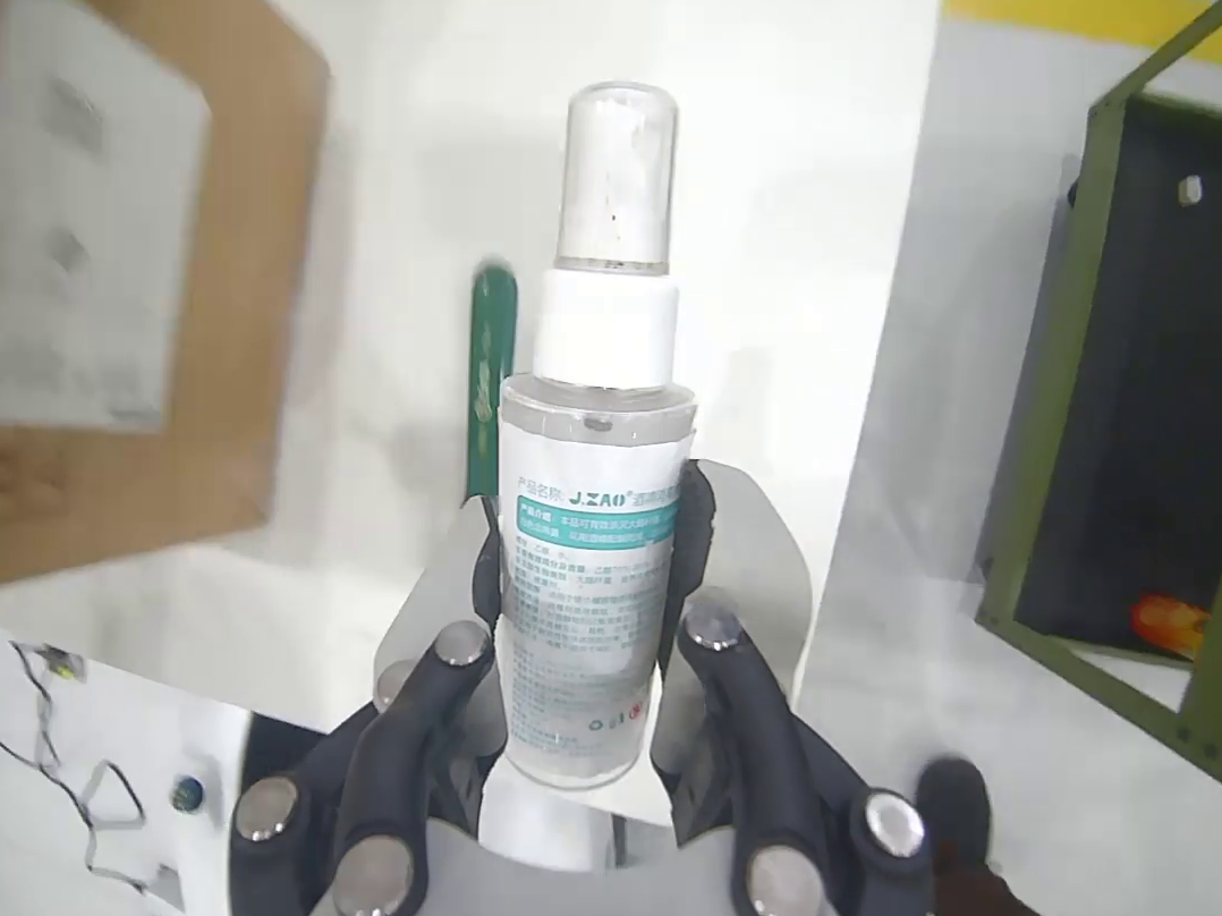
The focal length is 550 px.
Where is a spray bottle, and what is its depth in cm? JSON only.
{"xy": [600, 425], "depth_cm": 9.6}
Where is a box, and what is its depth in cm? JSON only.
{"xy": [107, 118], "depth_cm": 15.6}
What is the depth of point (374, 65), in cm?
24.8
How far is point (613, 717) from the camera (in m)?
0.124
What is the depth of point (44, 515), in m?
0.176
